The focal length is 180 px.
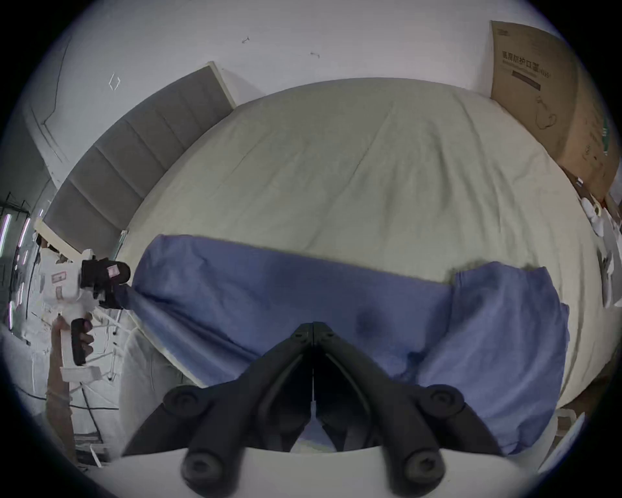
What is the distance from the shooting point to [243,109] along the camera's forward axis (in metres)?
0.722

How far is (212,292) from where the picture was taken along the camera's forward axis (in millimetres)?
200

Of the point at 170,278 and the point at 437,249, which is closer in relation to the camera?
the point at 437,249

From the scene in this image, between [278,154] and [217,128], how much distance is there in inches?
24.02

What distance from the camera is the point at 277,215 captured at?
0.797 ft

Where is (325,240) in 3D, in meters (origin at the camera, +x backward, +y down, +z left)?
(-0.204, -0.010, -0.016)

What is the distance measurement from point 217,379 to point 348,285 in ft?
0.550

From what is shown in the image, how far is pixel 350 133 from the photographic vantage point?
0.311 m

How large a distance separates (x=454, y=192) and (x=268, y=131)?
0.453 metres

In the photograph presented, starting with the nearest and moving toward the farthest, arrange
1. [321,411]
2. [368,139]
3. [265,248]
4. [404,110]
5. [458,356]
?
[321,411]
[458,356]
[265,248]
[368,139]
[404,110]

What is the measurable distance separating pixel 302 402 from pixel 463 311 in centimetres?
14.6

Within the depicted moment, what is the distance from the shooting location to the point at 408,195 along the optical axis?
0.673 feet

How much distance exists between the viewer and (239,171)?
338 mm

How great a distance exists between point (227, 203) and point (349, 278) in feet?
0.797

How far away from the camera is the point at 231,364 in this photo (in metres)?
0.147

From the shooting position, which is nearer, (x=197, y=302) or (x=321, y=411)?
(x=321, y=411)

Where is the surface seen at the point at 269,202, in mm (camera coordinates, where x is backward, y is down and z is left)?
(-260, -68, 61)

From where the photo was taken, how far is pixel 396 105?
0.353 meters

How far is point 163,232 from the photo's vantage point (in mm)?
321

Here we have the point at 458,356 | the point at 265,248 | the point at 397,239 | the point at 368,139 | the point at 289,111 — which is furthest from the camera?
the point at 289,111

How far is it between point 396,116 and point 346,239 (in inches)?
13.88

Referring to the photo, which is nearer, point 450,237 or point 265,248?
point 450,237

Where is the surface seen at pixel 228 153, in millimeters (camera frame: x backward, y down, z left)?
(-413, -252, 218)
